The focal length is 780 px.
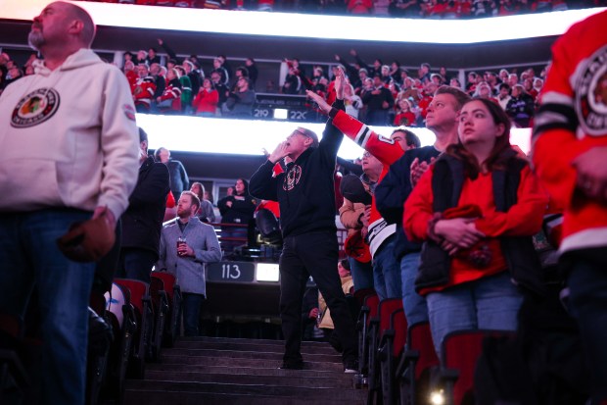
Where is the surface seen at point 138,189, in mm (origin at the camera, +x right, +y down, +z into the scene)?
(-1022, -79, 4848)

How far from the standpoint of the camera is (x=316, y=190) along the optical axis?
5051 mm

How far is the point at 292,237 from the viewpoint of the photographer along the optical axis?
16.4 feet

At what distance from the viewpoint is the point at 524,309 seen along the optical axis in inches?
79.7

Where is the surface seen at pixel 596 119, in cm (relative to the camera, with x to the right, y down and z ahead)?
(65, -19, 174)

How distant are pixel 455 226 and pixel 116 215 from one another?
1088 millimetres

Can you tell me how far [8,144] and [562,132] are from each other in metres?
1.67

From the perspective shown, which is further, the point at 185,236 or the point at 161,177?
the point at 185,236

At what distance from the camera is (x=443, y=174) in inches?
110

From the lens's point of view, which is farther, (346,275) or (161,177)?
(346,275)

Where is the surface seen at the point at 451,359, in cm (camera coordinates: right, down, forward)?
(46, 49, 243)

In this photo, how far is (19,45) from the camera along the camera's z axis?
61.3ft

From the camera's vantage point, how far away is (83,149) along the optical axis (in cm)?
249

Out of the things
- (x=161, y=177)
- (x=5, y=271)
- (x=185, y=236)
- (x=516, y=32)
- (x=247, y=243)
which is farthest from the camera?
(x=516, y=32)

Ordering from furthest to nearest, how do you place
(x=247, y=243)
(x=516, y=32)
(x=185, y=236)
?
(x=516, y=32), (x=247, y=243), (x=185, y=236)

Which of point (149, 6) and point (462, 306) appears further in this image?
point (149, 6)

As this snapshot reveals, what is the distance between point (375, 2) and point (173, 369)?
15.1 meters

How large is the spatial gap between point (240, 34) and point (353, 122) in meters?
14.8

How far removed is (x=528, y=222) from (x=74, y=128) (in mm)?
1503

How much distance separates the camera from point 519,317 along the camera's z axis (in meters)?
2.00

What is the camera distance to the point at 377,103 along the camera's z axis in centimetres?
1445

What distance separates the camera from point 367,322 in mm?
4531

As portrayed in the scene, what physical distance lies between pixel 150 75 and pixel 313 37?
5.12m
